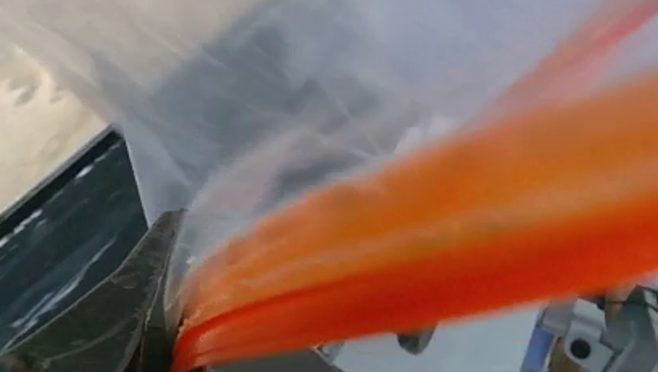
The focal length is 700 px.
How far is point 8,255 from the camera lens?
37.9cm

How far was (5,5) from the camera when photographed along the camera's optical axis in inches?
12.25

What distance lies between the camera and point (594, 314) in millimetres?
925

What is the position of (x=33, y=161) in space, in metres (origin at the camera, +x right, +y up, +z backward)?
(-0.169, 0.013, -0.378)

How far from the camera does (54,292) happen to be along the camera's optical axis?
1.379ft

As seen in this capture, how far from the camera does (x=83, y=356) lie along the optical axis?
0.074 metres

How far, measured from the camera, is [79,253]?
0.433 m

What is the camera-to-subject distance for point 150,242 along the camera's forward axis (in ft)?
0.396

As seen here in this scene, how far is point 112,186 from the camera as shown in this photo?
0.446 metres

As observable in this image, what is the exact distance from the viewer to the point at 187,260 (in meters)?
0.111
